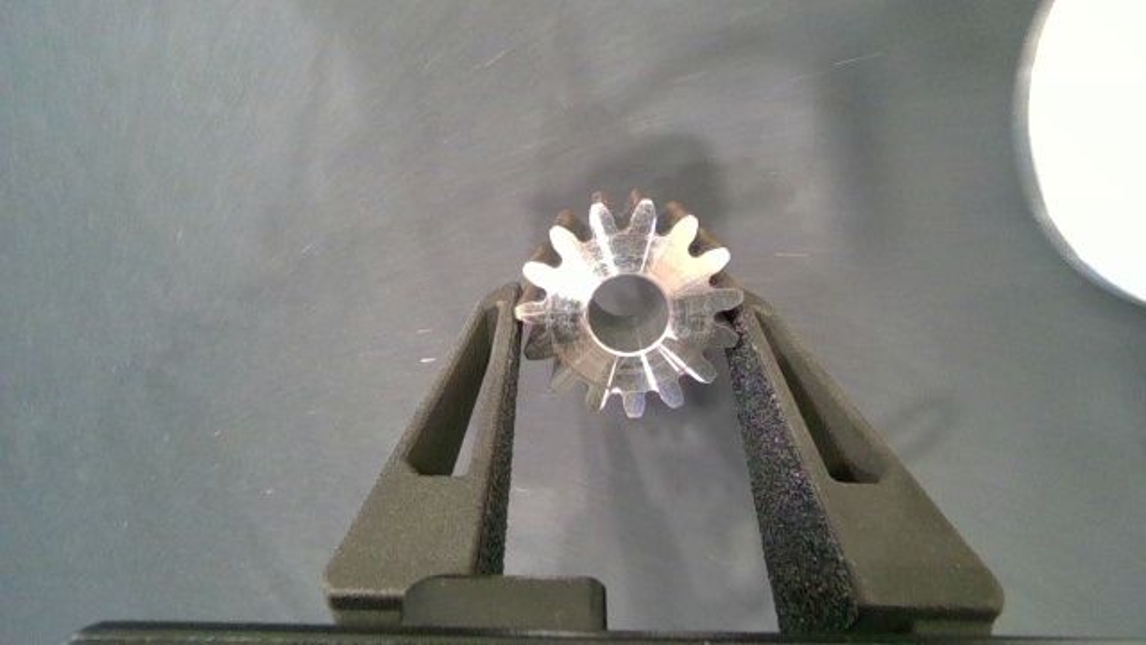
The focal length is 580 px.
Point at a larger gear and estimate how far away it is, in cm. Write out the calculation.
Location: (627, 350)
Edges: (547, 357), (725, 250)
Size in pixels = √((725 - 547)² + (357 - 250)²) = 208 px
True size ≈ 3.9 cm
Distance = focal length · true size / size in pixels = 580 · 3.9 / 208 = 10.9 cm
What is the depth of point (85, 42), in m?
0.179
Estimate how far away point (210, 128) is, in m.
0.181
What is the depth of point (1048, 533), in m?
0.192
